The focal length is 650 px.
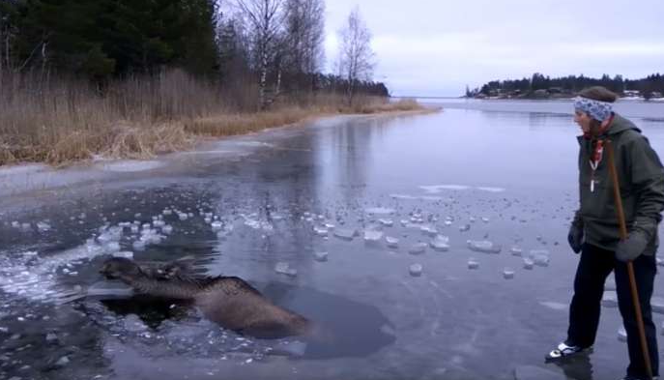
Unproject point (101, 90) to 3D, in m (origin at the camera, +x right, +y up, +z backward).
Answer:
(-8.31, 3.58, -23.50)

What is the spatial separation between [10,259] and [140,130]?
34.3 ft

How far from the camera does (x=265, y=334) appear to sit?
4.52 metres

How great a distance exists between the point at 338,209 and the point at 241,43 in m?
38.6

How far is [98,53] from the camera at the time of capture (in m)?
25.0

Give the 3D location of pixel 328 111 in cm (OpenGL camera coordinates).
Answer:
(-28, 557, -4643)

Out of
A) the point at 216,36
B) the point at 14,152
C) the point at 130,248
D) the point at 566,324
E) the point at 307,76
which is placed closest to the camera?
the point at 566,324

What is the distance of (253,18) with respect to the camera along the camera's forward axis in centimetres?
3597

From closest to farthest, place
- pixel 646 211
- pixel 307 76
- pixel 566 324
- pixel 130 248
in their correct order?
1. pixel 646 211
2. pixel 566 324
3. pixel 130 248
4. pixel 307 76

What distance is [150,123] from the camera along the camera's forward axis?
18.5 meters

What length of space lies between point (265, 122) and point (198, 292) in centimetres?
2312

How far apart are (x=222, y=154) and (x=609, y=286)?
1274 cm

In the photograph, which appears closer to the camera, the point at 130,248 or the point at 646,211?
the point at 646,211

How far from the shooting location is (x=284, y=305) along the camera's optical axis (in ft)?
16.9

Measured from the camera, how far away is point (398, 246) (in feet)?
23.5

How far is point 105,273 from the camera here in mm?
5520

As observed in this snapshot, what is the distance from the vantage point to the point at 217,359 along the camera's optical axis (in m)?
4.13

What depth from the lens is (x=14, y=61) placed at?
23.8 metres

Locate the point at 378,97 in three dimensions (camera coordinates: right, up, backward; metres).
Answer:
(5.03, 10.08, -70.92)

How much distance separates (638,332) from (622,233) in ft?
1.92

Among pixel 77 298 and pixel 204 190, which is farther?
pixel 204 190

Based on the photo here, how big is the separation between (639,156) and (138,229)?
579 centimetres

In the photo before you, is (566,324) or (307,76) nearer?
(566,324)
